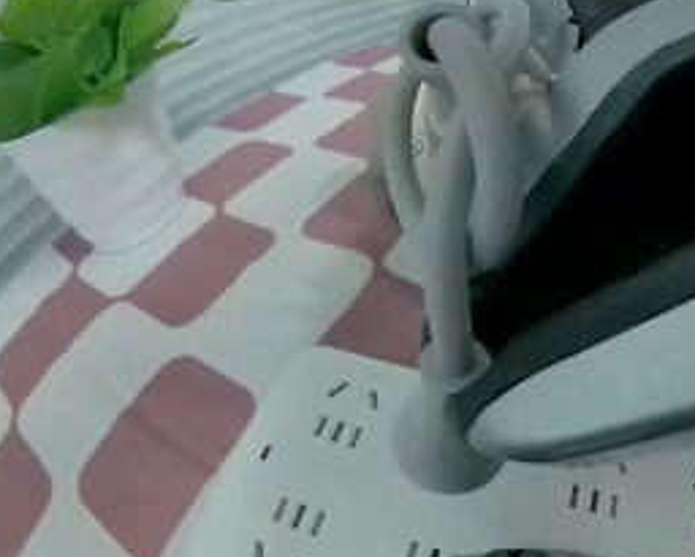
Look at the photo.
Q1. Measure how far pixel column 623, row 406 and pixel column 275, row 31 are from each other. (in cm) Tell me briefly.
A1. Straight line: 57.8 centimeters.

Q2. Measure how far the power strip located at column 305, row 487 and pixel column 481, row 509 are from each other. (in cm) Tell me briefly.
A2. Straight line: 5.5 centimeters.

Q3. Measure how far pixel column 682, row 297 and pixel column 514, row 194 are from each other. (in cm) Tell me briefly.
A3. Straight line: 3.9 centimeters.

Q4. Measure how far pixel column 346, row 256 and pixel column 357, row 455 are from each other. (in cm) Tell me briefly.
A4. Straight line: 13.5 centimeters.

